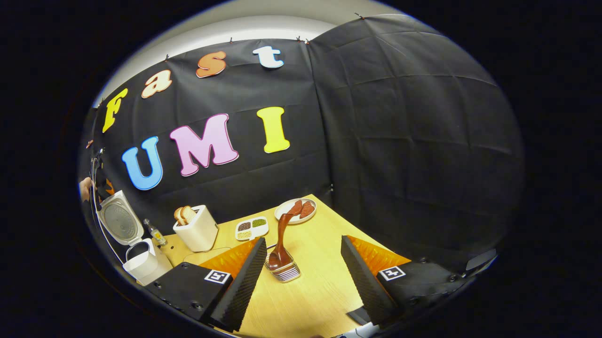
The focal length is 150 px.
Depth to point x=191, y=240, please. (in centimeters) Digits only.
41.7
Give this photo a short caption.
Gripper above a wooden kitchen-style tabletop
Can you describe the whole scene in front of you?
You are looking through a round fisheye view at a light wooden table with black cloth hung behind it and colourful letters fixed to the cloth. On the table are a brush with a brown handle, a plate with brown items on it, a small divided dish, a white toaster with bread and a white appliance with its lid open. The two jaws of your gripper reach in from the bottom.
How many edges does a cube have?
A cube has twelve edges.
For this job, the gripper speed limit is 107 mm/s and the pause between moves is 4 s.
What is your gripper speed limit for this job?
107 mm/s
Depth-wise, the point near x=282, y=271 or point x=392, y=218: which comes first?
point near x=282, y=271
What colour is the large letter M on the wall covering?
The letter M is pink.
